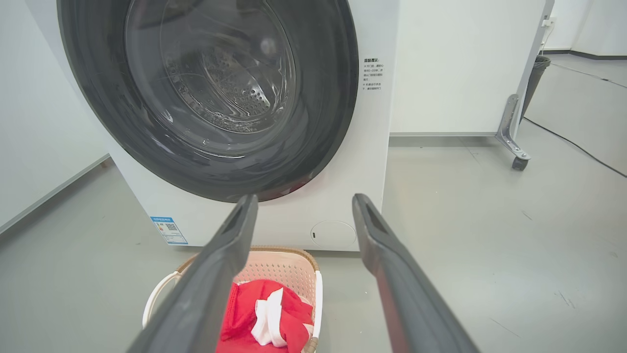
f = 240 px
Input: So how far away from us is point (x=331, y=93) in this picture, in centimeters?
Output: ~38.9 centimeters
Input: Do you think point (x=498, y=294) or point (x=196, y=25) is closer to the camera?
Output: Point (x=196, y=25)
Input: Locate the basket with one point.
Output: (x=279, y=264)
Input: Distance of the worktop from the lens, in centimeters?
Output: No worktop in view
